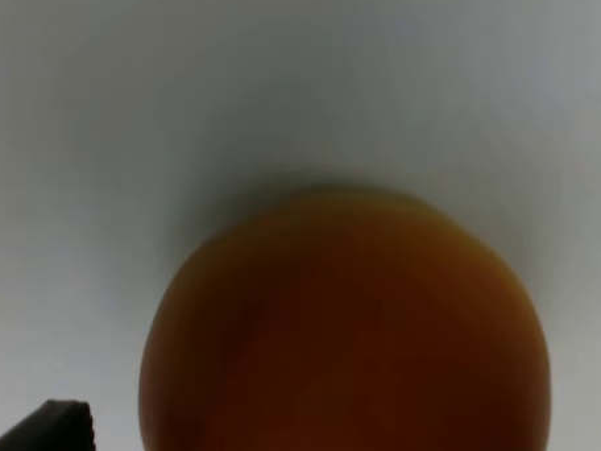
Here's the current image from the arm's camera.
Pick the farther one: the surface at (233, 45) or the surface at (438, 330).
Answer: surface at (233, 45)
The surface at (20, 54) from the surface at (145, 98), distance? (Unit: centimetres) Digits only.
Answer: 3
Need the farther of the surface at (20, 54) and the surface at (228, 421) from the camera.
Answer: surface at (20, 54)
What depth does the camera see the surface at (145, 98) at? (Unit: centimetres) Digits only.
Answer: 16
As seen in the photo, which lies farther from the camera: the surface at (543, 54) or the surface at (40, 290)?
Answer: surface at (40, 290)
In three-dimensional space, how far apart are the surface at (233, 45) and the surface at (543, 54)? (Unit: centimetres) Digits only.
Answer: 6
Find the real distance, not the image one, between the surface at (40, 290) and the surface at (438, 330). (Unit: centimetres) Digits only.
Answer: 10
